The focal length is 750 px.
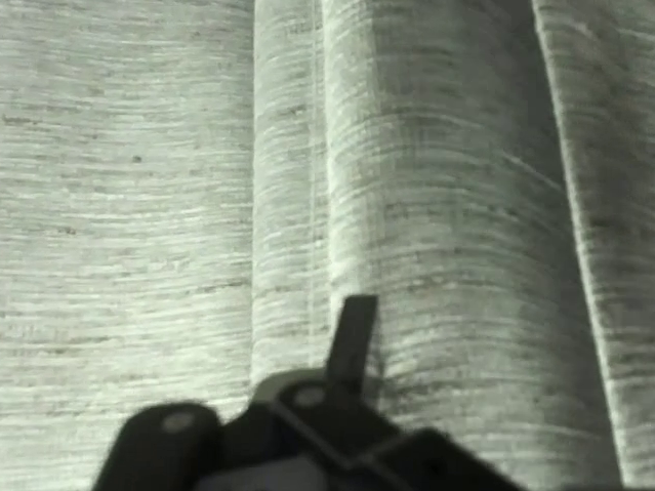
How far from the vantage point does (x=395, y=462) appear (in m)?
0.09

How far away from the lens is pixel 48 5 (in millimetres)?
338

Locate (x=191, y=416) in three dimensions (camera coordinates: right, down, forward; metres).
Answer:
(-0.019, 0.025, 0.114)

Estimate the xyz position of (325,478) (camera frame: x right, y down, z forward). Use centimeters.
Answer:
(0.0, 3.2, 10.6)

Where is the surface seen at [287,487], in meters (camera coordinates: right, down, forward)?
(-0.006, 0.037, 0.118)

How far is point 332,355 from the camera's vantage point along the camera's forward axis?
0.13 m

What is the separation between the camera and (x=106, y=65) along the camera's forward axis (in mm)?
332

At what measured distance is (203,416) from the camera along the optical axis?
0.377 ft

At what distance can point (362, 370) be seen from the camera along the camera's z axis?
129 mm

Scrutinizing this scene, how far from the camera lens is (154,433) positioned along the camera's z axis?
0.362 feet

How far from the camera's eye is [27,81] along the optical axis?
12.68 inches

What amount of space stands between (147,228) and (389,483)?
0.762ft

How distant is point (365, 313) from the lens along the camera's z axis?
14.9 cm

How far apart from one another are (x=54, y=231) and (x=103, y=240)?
1.7 cm

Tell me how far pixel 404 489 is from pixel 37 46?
11.57 inches
